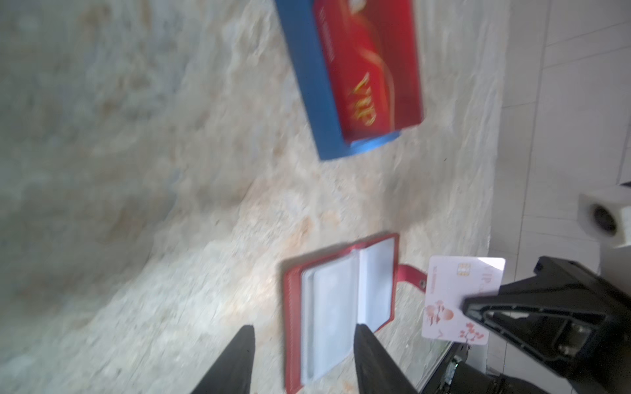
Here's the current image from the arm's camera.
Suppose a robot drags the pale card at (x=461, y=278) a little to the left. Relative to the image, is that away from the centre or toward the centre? toward the centre
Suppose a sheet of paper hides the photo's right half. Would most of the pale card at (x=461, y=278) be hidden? yes
